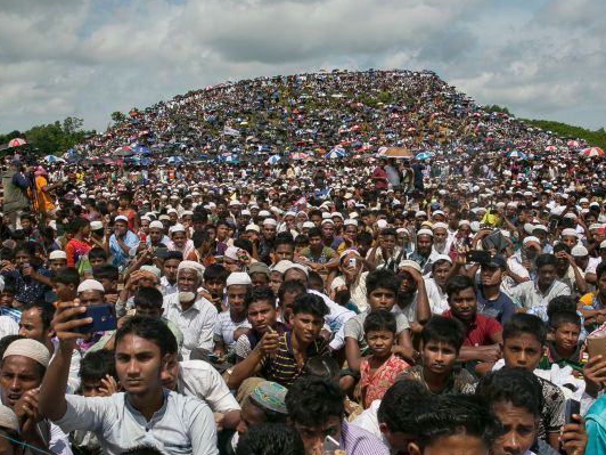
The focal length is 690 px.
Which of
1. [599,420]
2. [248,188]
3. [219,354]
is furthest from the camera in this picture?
[248,188]

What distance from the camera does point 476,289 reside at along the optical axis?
6637mm

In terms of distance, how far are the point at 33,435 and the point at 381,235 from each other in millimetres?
6191

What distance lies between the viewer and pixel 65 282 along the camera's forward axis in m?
7.00

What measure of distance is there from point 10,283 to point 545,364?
6060 mm

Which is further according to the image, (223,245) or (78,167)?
(78,167)

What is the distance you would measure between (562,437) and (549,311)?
92.9 inches

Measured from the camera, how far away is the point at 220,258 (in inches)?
340

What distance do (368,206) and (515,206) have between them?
377 cm

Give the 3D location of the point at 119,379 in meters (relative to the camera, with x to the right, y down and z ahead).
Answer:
(-1.01, 0.84, 3.85)

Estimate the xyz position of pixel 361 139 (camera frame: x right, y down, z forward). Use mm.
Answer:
(4154, -6112, 47980)

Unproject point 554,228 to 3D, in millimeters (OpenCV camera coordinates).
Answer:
(4559, 18, 12118)

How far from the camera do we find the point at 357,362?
5212 millimetres

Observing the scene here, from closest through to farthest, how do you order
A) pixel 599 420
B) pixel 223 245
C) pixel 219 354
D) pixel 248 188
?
pixel 599 420 < pixel 219 354 < pixel 223 245 < pixel 248 188

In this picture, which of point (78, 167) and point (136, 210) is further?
point (78, 167)

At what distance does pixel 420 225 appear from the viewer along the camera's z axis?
12107mm

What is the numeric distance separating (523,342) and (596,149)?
38668 mm

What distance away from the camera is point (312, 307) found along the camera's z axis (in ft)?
16.6

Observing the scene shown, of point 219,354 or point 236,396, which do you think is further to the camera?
point 219,354

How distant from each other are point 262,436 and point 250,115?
5213 centimetres

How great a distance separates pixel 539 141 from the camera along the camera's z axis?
45.5m

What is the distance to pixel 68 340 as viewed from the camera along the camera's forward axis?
10.9 ft

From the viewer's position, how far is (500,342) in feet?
17.7
